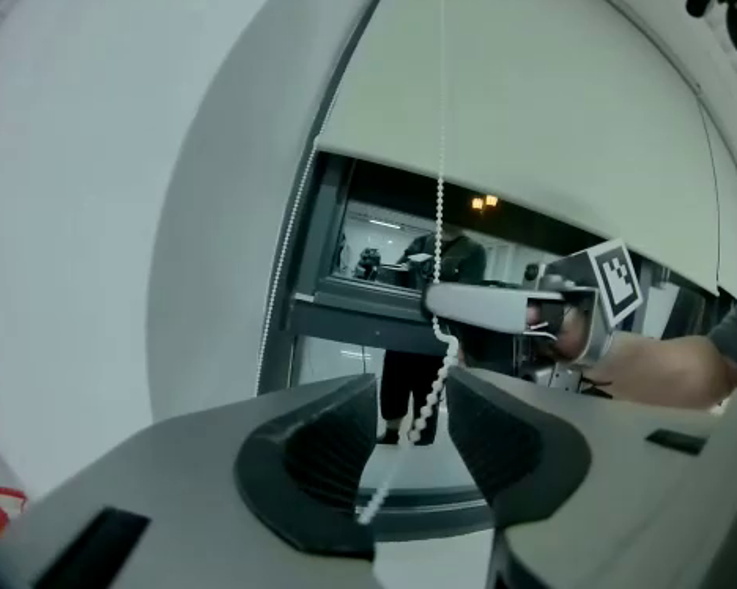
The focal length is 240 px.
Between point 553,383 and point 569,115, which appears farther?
point 569,115

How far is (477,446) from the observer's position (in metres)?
0.070

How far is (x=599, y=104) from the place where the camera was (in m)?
0.290

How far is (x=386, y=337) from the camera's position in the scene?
17.66 inches

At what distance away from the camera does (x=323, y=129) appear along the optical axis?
32.5cm

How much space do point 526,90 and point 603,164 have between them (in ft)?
0.796

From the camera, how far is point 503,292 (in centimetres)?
15.8

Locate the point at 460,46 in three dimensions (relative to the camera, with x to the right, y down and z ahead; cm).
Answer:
(16.1, -47.8, 28.7)

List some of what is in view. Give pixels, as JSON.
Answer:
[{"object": "bead chain", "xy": [440, 237]}]

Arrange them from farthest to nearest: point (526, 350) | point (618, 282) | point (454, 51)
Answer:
1. point (454, 51)
2. point (526, 350)
3. point (618, 282)

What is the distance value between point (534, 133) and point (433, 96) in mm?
207

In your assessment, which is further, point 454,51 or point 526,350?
point 454,51

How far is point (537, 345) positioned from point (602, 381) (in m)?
0.072

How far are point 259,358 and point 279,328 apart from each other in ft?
0.201

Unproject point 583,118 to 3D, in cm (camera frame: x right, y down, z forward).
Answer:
(46.2, -37.6, 30.0)

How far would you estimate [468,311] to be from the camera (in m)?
0.167

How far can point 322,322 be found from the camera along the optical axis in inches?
17.28

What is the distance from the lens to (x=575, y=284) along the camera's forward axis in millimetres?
153
